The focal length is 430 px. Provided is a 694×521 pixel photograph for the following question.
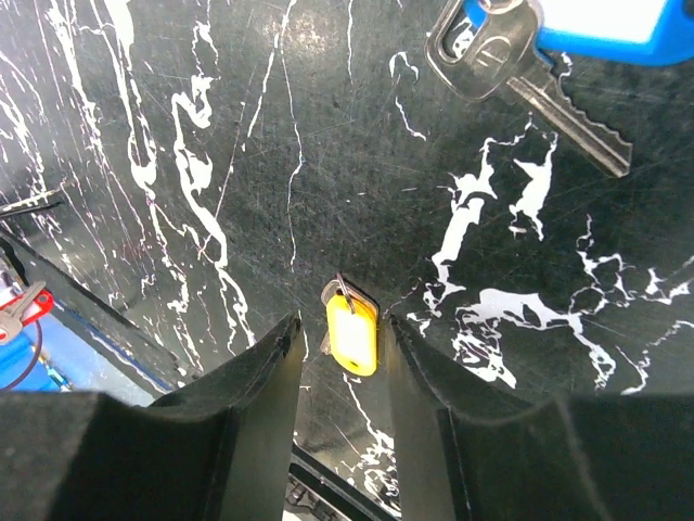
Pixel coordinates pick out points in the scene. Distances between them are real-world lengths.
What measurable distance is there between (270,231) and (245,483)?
12.3 cm

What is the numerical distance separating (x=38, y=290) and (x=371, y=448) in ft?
0.933

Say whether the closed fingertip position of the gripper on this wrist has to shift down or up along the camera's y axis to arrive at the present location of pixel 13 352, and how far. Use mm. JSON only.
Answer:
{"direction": "down", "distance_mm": 149}

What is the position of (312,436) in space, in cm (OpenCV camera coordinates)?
(-2.3, 11.2, 27.7)

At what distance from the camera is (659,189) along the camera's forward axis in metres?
0.090

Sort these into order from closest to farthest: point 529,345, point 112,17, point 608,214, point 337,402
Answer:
point 608,214
point 529,345
point 112,17
point 337,402

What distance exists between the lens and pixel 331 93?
12.4 cm

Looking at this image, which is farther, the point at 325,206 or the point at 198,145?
the point at 198,145

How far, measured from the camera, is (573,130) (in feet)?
0.300

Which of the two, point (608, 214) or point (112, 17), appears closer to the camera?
point (608, 214)

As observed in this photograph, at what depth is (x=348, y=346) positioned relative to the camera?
0.606ft

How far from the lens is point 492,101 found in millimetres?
100

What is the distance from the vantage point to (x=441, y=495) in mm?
63

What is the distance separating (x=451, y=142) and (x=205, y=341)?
0.234 metres

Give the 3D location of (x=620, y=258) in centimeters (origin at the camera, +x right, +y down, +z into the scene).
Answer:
(6.7, -0.1, 10.3)

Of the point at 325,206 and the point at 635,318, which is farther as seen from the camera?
the point at 325,206

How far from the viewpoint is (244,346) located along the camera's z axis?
0.259m

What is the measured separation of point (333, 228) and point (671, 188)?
9.9cm

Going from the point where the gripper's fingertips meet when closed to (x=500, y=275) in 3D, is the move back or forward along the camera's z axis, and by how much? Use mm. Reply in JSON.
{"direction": "back", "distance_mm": 24}

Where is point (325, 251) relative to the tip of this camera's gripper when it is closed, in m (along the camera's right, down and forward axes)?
(-0.007, -0.025, 0.016)

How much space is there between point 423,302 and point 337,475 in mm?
196

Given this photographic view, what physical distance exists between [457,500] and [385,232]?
93 millimetres

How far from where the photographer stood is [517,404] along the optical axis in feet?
0.245

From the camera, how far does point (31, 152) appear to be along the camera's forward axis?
27.9 centimetres

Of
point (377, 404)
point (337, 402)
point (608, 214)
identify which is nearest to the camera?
point (608, 214)

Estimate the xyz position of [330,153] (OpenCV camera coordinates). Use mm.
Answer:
(-6, -36, 136)

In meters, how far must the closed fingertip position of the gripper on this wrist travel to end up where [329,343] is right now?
0.052
